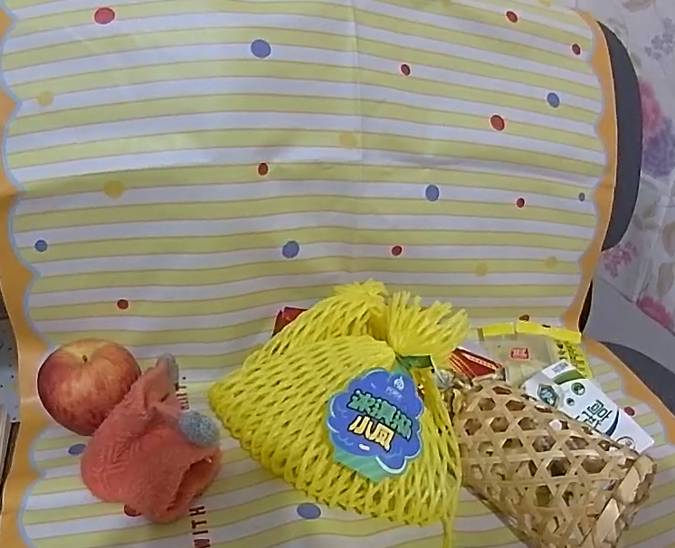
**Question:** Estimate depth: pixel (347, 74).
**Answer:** Depth: 42.9 cm.

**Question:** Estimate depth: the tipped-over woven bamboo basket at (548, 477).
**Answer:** Depth: 29.6 cm.

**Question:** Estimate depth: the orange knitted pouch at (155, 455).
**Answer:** Depth: 32.4 cm.

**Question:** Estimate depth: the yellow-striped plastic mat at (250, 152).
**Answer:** Depth: 41.0 cm.

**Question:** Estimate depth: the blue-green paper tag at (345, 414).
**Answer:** Depth: 31.9 cm.

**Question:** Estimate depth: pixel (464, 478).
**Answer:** Depth: 34.4 cm.

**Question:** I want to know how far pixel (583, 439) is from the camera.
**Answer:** It's roughly 30.6 cm from the lens.

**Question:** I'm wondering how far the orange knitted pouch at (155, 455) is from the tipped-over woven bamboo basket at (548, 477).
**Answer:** Around 24.4 cm.

